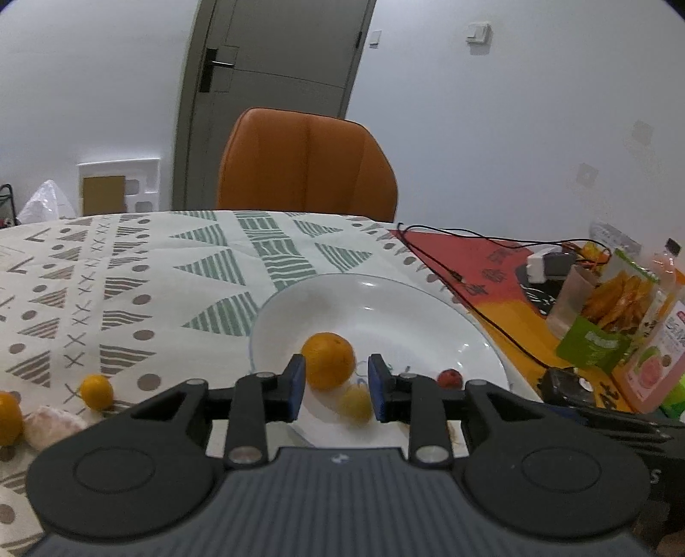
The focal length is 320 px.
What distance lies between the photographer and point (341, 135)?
75.5cm

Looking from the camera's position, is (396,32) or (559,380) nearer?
(559,380)

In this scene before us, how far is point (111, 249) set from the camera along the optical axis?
12.04 inches

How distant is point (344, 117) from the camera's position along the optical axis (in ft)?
5.217

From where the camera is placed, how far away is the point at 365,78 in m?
1.386

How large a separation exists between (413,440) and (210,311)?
0.239 m

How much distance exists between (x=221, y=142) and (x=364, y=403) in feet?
5.137

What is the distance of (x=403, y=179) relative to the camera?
1.238 metres

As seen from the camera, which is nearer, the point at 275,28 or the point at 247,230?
the point at 247,230

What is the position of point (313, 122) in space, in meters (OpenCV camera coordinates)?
(-0.068, -0.414, 0.732)

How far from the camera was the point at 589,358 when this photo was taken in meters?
0.322

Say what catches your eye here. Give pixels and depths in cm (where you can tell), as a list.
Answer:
- small blurred yellow fruit (356, 403): 20.6 cm
- orange chair (306, 167): 74.4 cm
- juice bottle (655, 347)
- peeled fruit (53, 423)
- small red fruit (450, 377): 23.7 cm
- white plate (428, 309): 30.1 cm

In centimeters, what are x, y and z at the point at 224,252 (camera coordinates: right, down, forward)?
(-13.4, -3.9, 35.1)

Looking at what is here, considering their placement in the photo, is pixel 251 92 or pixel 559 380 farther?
pixel 251 92

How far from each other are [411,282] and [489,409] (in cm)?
32.1

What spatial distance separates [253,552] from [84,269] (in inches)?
13.72

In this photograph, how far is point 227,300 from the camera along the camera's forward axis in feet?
0.925

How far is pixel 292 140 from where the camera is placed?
0.693m
